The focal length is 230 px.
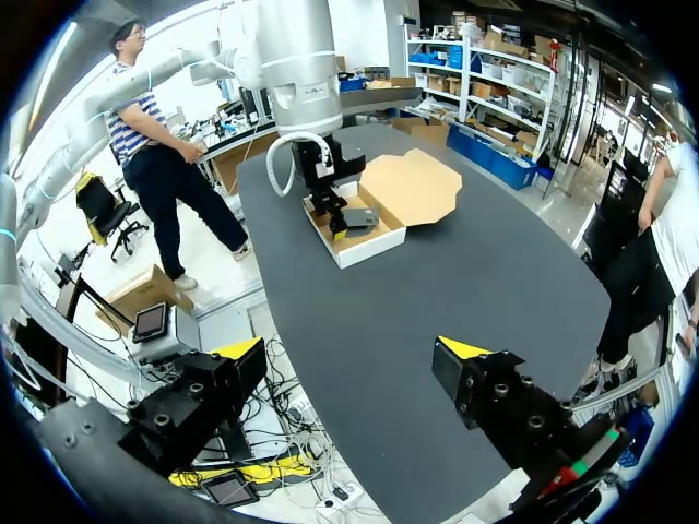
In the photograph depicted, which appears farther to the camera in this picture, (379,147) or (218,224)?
(218,224)

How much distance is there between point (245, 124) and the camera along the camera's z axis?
1.32 meters

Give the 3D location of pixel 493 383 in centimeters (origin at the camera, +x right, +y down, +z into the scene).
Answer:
(4.7, 4.0, 5.8)

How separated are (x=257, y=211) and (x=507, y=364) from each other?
609mm

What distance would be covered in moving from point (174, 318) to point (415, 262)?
3.606 ft

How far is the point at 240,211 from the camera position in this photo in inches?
64.78

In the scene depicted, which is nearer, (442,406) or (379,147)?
(442,406)

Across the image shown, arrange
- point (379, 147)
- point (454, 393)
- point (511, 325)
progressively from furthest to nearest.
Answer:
1. point (379, 147)
2. point (511, 325)
3. point (454, 393)

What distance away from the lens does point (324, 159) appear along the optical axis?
29.2 centimetres

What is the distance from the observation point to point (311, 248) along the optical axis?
0.46m

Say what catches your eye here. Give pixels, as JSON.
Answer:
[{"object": "box", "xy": [352, 243]}]

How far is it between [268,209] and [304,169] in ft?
0.90

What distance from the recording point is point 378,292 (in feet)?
1.26

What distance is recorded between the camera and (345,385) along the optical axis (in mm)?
289

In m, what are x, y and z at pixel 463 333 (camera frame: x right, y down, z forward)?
(0.176, 0.112, 0.321)

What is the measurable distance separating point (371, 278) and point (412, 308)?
0.291 feet

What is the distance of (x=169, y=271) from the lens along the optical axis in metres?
1.17

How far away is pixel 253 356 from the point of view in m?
0.09
